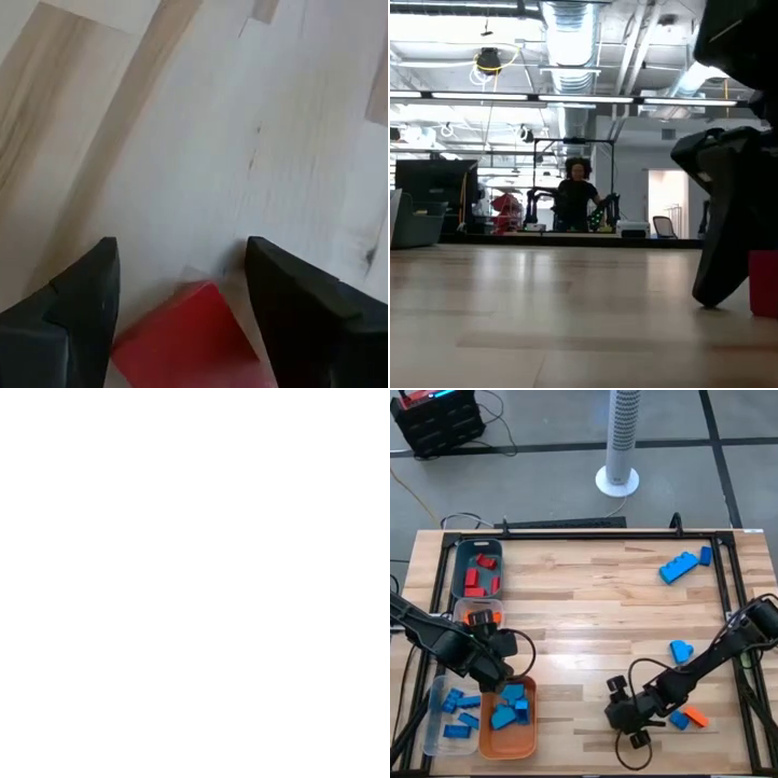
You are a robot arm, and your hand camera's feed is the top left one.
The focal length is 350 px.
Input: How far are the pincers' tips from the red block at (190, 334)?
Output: 0.025 m
